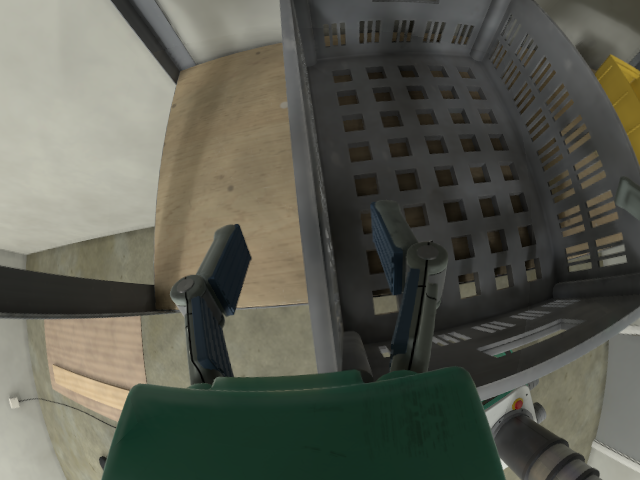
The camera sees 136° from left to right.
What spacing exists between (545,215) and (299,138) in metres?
0.326

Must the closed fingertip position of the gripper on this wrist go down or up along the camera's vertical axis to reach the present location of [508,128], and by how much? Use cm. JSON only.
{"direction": "up", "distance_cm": 15.6}

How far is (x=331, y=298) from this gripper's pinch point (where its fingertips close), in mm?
29

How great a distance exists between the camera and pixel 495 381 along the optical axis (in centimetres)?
10.1

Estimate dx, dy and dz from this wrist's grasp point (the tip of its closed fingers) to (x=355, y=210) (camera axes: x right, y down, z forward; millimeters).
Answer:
(44, -33, 160)

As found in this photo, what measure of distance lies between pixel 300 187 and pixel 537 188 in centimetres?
32.8

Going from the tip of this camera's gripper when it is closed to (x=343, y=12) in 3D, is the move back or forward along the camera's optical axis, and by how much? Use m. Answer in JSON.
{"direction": "forward", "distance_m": 0.125}

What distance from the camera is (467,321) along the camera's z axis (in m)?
0.251

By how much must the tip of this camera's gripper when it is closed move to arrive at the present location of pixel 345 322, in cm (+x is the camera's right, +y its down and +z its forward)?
(3.2, 8.3, 13.8)

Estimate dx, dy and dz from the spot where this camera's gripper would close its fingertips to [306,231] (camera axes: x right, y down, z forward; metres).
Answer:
(0.000, -0.005, -0.003)

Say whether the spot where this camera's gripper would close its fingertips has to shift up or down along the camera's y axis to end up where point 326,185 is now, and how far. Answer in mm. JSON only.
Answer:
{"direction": "up", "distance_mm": 61}

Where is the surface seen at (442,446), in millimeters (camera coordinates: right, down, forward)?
(18, 30, 28)

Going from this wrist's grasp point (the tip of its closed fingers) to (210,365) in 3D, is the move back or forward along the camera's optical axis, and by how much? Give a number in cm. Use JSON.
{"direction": "back", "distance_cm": 5.9}

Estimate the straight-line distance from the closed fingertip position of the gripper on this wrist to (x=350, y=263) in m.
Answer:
0.156

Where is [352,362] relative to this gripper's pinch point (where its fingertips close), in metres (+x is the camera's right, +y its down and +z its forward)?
(0.024, 0.068, 0.013)

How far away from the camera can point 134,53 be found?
0.310 metres

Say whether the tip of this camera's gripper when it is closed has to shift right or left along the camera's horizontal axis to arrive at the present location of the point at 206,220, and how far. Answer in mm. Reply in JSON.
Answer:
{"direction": "left", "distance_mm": 135}

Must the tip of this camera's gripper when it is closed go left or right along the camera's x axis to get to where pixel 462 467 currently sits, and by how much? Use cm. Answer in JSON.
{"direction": "right", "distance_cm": 2.6}

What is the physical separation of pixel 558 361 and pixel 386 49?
41.3 centimetres

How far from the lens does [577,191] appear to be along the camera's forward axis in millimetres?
196
